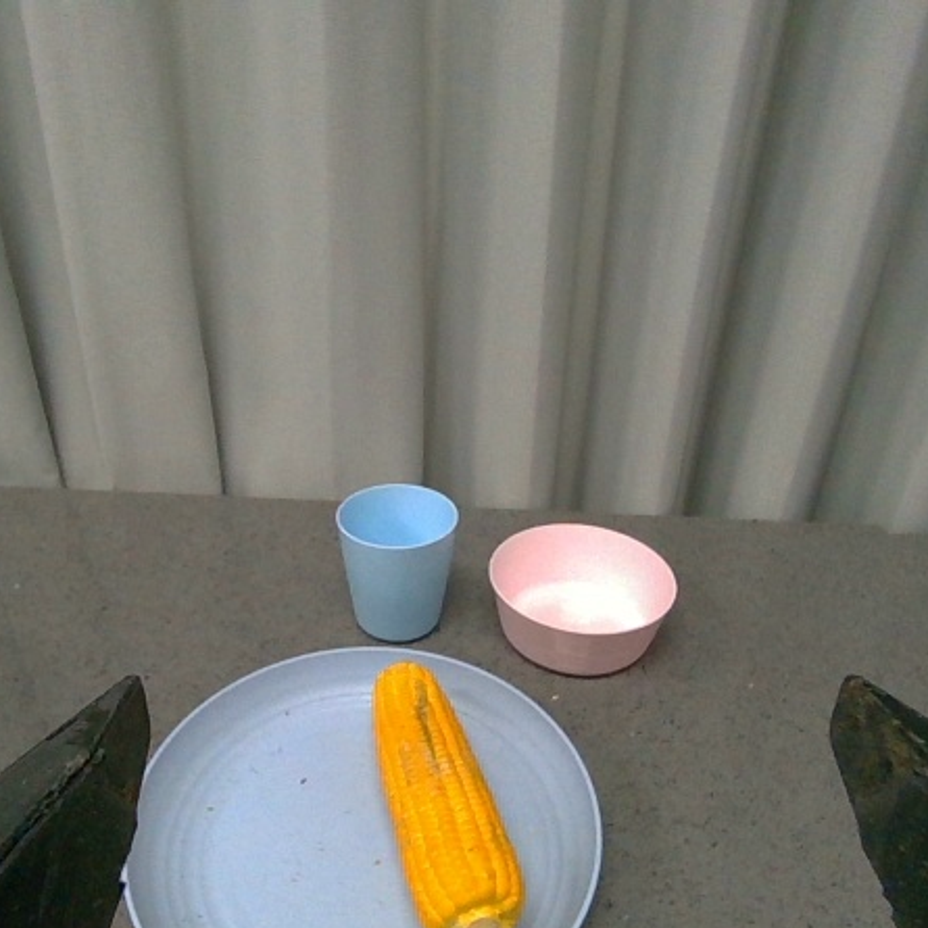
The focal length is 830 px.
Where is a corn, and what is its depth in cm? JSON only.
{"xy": [447, 803], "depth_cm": 37.3}
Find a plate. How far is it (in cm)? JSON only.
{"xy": [259, 853], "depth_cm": 40.6}
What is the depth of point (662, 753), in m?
0.47
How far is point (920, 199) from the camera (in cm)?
59.1
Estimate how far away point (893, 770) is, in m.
0.09
